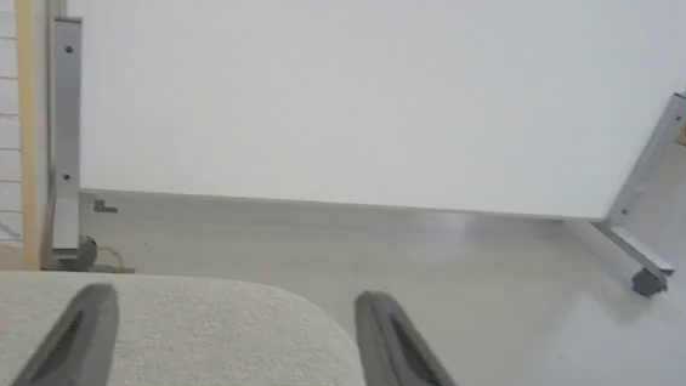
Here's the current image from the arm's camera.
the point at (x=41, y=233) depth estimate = 33 in
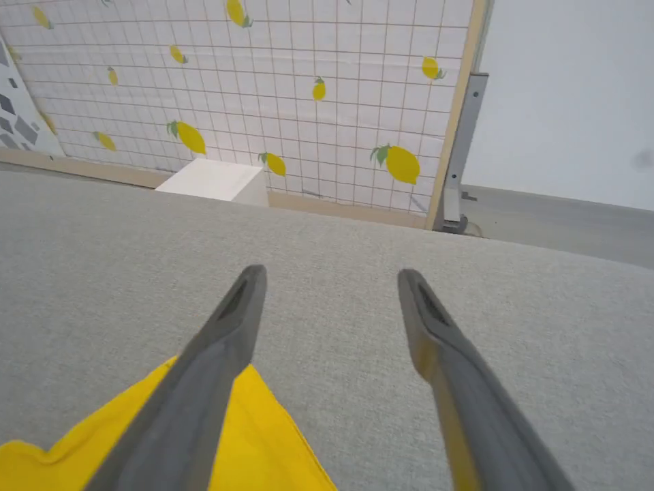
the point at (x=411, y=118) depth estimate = 28 in
